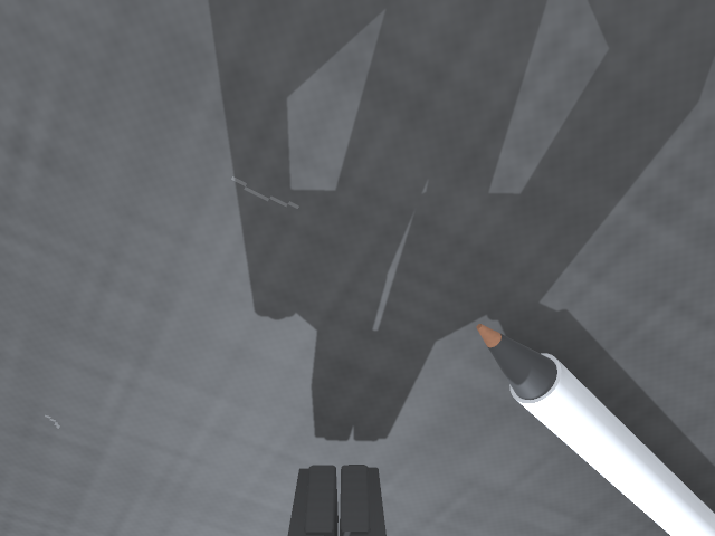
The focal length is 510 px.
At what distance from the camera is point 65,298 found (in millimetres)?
108

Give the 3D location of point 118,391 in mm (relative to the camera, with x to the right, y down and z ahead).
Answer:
(-57, 30, 123)

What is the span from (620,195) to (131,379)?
0.369 ft

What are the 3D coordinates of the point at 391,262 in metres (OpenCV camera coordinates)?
(0.007, -0.001, 0.103)

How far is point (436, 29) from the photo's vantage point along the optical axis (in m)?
0.080

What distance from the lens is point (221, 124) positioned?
0.088 m

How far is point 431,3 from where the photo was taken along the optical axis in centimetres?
7.8

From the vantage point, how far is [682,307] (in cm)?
10.8

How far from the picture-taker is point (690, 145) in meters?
0.089

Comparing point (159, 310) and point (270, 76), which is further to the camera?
point (159, 310)

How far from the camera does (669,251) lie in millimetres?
101

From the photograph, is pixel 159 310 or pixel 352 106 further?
pixel 159 310

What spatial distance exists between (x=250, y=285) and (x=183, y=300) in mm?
15

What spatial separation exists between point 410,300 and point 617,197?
0.144 feet

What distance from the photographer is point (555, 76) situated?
0.273ft

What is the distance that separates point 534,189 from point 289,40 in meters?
0.050

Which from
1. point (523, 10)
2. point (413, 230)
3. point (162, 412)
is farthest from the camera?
point (162, 412)
